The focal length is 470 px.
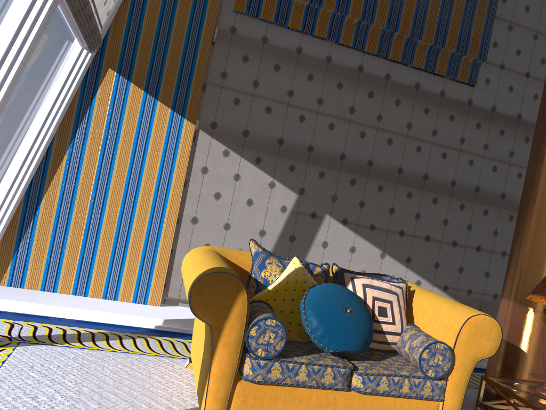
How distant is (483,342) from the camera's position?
2.73 meters

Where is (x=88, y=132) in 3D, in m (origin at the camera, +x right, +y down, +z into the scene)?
(-1.68, -0.67, 4.08)

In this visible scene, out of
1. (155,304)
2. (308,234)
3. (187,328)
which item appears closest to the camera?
(187,328)

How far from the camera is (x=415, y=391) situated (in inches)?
104

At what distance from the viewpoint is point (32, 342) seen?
310 centimetres

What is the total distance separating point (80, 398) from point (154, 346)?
1.02 m

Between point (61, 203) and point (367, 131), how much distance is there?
2.95 metres

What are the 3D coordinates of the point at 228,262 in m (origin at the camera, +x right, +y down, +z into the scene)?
(-0.36, 0.35, 3.15)

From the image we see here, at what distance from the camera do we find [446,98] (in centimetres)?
504

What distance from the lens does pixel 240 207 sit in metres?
4.51

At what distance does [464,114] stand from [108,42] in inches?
143

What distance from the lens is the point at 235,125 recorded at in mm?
4451

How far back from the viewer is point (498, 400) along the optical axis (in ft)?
10.4

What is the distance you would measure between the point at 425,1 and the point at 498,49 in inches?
42.7

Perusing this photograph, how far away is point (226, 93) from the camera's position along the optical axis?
4411mm

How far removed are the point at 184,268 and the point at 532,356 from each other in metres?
2.51

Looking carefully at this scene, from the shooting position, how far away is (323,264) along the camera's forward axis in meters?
3.18

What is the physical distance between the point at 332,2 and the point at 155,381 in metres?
3.62

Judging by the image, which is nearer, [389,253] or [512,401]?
[512,401]

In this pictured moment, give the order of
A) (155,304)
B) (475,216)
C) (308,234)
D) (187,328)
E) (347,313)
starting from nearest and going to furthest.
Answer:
(347,313) < (187,328) < (155,304) < (308,234) < (475,216)

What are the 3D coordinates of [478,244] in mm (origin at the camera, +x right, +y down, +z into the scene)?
(2162, 379, 5248)

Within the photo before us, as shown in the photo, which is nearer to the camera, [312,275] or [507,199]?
[312,275]

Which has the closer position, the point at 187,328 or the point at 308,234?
the point at 187,328
